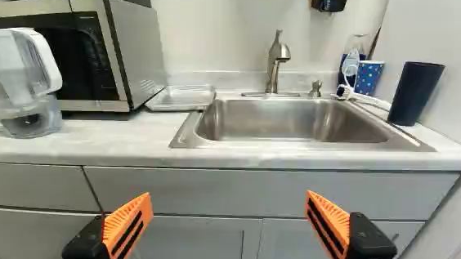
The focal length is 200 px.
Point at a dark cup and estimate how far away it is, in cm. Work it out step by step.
Position in the image: (419, 78)
Opposite edges: (405, 125), (425, 63)
Apparent span = sqrt((425 - 405)^2 + (125 - 63)^2) = 65 px
Real span: about 16.9 cm
Distance = focal length * real span / apparent span = 200 * 16.9 / 65 = 52.0 cm
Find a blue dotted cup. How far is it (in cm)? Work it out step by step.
Position in the image: (370, 69)
Opposite edges: (366, 94), (372, 61)
Apparent span = sqrt((372 - 366)^2 + (94 - 61)^2) = 34 px
Real span: about 12.2 cm
Distance = focal length * real span / apparent span = 200 * 12.2 / 34 = 71.8 cm
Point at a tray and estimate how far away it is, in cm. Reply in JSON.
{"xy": [194, 94], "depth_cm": 89.4}
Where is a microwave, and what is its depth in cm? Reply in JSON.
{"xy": [103, 38], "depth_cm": 50.6}
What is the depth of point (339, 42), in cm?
85.8
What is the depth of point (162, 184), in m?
0.486
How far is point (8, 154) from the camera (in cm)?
46.5
